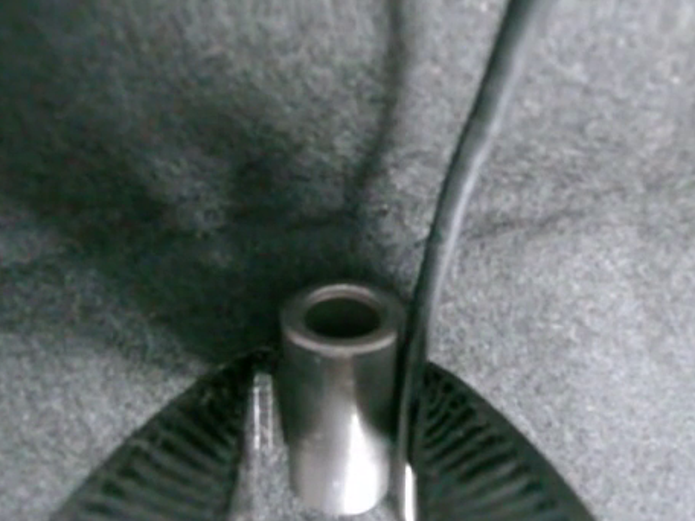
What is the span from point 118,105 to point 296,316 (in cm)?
4.3

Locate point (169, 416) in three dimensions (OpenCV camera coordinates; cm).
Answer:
(-2.6, 2.3, 10.3)

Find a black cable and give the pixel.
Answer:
(464, 174)

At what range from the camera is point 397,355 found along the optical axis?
11.5cm

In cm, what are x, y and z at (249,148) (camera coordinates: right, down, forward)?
(-1.6, -1.8, 11.4)

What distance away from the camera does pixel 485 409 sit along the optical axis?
0.354ft

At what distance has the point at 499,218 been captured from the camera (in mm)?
128

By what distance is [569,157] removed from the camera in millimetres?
119

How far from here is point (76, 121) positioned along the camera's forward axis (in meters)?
0.109

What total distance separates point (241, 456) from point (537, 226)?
6.8cm

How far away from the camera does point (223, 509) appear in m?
0.089

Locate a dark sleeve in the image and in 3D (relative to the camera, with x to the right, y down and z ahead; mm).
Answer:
(343, 427), at (-1, 27, 114)

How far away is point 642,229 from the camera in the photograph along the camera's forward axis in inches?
5.02

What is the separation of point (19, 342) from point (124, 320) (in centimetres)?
1.9

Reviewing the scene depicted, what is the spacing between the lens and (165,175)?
115 millimetres
